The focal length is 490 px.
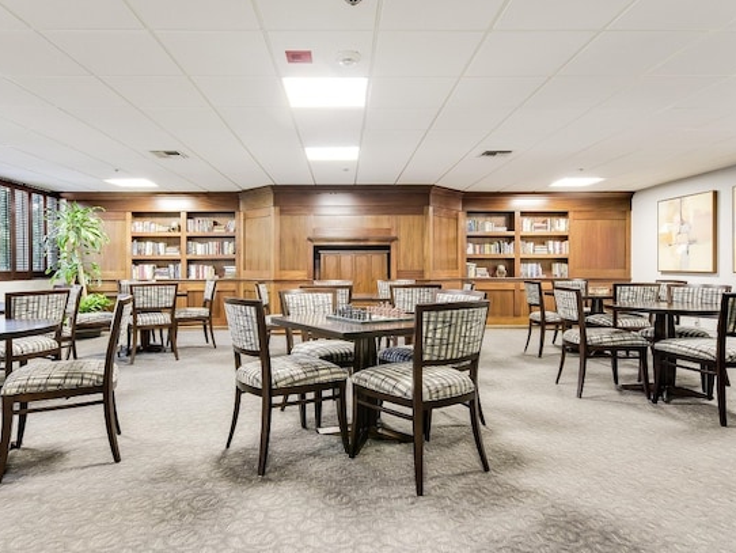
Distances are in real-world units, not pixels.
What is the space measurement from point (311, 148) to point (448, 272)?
4.20 metres

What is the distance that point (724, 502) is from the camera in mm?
2463

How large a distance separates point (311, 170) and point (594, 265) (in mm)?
6016

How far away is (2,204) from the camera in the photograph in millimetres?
7617

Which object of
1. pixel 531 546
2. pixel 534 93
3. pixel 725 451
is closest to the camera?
pixel 531 546

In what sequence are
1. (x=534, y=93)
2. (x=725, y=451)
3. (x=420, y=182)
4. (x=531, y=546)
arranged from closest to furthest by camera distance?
(x=531, y=546)
(x=725, y=451)
(x=534, y=93)
(x=420, y=182)

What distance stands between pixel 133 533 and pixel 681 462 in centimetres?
295

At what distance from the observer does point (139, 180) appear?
7865 millimetres

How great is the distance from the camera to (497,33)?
2.95 m

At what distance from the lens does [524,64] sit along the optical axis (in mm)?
3431

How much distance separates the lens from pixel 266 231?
8834 mm

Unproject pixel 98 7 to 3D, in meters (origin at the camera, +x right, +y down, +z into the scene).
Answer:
(-1.47, -1.47, 2.54)

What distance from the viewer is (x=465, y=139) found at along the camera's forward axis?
18.2 feet

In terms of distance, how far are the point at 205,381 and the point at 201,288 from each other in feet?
15.5

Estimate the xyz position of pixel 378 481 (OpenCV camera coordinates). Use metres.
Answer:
(0.05, 1.09, 2.62)

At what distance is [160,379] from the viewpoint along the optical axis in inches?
197

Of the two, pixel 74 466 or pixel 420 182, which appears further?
pixel 420 182

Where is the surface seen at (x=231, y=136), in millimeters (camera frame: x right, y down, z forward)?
(-1525, -1564, 5308)

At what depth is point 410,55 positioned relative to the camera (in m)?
3.26

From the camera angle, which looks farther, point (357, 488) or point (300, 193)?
point (300, 193)

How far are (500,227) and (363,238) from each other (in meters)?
2.99

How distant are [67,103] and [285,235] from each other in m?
4.84

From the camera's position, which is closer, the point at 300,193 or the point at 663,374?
the point at 663,374
